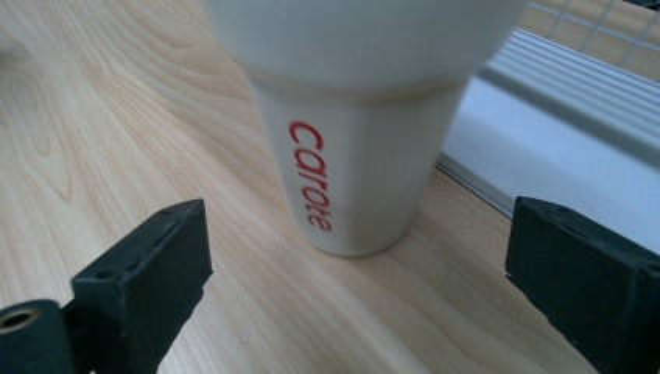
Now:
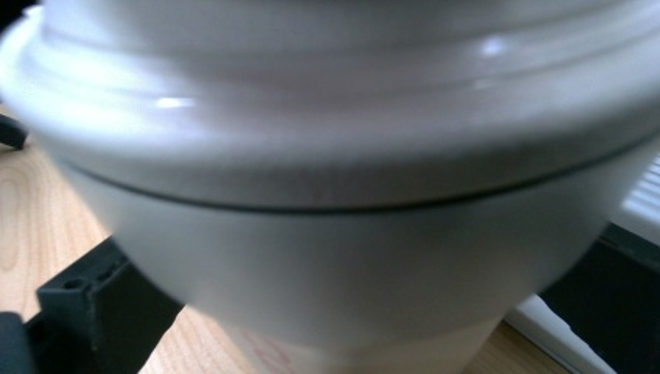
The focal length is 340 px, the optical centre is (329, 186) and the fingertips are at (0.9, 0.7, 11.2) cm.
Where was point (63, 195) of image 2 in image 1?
[76, 94]
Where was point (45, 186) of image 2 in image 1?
[56, 86]
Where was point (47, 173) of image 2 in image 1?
[54, 75]
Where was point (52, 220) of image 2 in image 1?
[73, 116]
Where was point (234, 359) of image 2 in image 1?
[265, 197]
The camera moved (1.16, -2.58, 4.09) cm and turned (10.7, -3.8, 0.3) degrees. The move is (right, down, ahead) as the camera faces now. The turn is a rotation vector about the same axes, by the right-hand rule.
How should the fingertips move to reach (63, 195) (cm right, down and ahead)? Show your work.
In image 1: (76, 94)
Lens distortion: small
With the camera's turn undone = (76, 94) rotated by (-10.7, 3.8, -0.3) degrees = (116, 163)
Shift in x = 116 - 63 = 53 px
Pixels from centre = 116 - 329 = -213 px
Depth = (focal length × move right - pixels from centre × move ahead) / shift = (340 × 1.16 - (-213) × 4.09) / 53 = (394.4 - (-871.17)) / 53 = 1265.57 / 53 = 23.9 cm
Right of the camera ≈ -19.0 cm
Down from the camera ≈ 0.6 cm
Offset = (right, down, depth) - fingertips = (-19.0, 0.6, 23.9) - (0.9, 0.7, 11.2) = (-19.9, -0.1, 12.7) cm
Is that point where the fingertips would close? no
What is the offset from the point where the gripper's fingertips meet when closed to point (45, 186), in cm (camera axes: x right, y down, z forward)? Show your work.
In image 1: (56, 86)
Lens distortion: small
With the camera's turn undone = (56, 86) rotated by (-10.7, 3.8, -0.3) degrees = (99, 156)
Shift in x = 99 - 45 = 54 px
Pixels from centre = 99 - 329 = -230 px
Depth = (focal length × move right - pixels from centre × move ahead) / shift = (340 × 1.16 - (-230) × 4.09) / 54 = (394.4 - (-940.7)) / 54 = 1335.1 / 54 = 24.7 cm
Right of the camera ≈ -20.8 cm
Down from the camera ≈ 0.0 cm
Offset = (right, down, depth) - fingertips = (-20.8, 0.0, 24.7) - (0.9, 0.7, 11.2) = (-21.7, -0.7, 13.5) cm
Is that point where the fingertips would close? no
